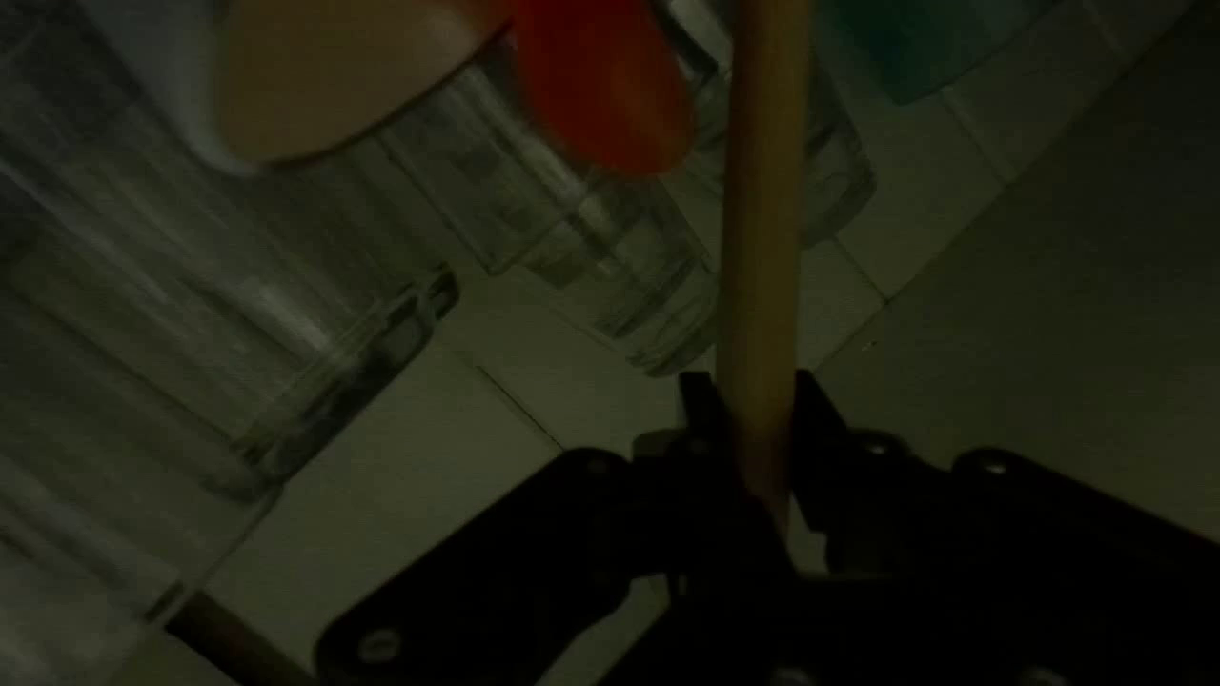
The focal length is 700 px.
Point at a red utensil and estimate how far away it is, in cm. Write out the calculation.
Pixel: (610, 86)
Opposite edges: (523, 87), (685, 87)
Span in pixels = 685 - 523 = 162 px
Physical span ≈ 3.1 cm
Depth = focal length · physical span / span in pixels = 700 · 3.1 / 162 = 13.4 cm
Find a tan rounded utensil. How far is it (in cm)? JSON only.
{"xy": [354, 76], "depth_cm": 10.5}
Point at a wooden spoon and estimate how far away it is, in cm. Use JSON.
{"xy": [765, 191], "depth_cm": 14.4}
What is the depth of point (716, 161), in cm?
27.9
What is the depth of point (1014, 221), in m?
0.312
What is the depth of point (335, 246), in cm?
17.5
